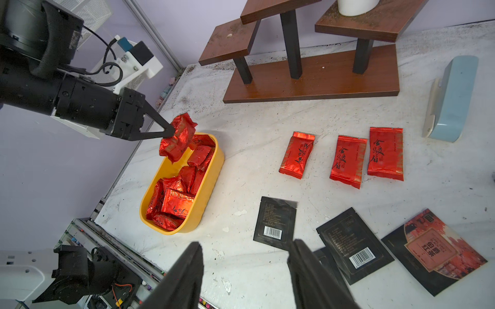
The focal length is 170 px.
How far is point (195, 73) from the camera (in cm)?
77.6
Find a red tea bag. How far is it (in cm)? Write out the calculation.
Position in the image: (299, 147)
Endpoints: (289, 175), (305, 133)
Apparent span = √((305 − 289)² + (175 − 133)²) = 45 px
Physical span ≈ 10.4 cm
Distance = focal length × physical span / apparent span = 170 × 10.4 / 45 = 39.3 cm
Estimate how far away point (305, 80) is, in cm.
49.6
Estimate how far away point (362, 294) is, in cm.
27.0
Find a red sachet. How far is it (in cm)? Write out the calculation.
Position in the image: (385, 137)
Endpoints: (385, 177), (387, 127)
Apparent span = √((387 − 385)² + (177 − 127)²) = 50 px
Physical span ≈ 10.3 cm
Distance = focal length × physical span / apparent span = 170 × 10.3 / 50 = 35.0 cm
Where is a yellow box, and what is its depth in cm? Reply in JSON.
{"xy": [200, 202], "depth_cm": 40.4}
